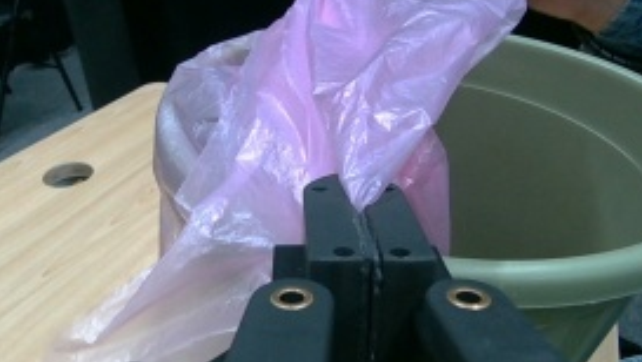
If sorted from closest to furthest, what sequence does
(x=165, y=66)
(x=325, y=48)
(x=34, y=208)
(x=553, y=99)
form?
(x=325, y=48) < (x=553, y=99) < (x=34, y=208) < (x=165, y=66)

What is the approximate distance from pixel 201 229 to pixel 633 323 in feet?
4.578

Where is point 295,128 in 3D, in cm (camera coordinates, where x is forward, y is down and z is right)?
(14.7, -1.5, -0.7)

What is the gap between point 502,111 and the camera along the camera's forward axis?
0.287m

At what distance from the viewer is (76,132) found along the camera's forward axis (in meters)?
0.601

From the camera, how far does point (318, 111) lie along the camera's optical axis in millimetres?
150

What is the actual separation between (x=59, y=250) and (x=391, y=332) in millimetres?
410

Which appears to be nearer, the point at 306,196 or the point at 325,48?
the point at 306,196

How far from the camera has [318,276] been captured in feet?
0.272

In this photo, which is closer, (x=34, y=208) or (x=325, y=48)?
(x=325, y=48)

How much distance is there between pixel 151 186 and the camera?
1.668 ft

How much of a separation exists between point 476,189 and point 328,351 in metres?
0.255

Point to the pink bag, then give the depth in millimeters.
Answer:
(351, 81), 154 millimeters

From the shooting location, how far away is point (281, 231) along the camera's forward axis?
0.421 ft

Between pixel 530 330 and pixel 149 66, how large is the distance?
5.691ft

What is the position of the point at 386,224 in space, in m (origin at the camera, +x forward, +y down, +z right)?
(0.096, 0.008, 0.012)

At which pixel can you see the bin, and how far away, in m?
(622,196), 0.222 m

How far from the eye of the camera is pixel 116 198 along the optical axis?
0.489 meters

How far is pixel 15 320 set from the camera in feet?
1.161
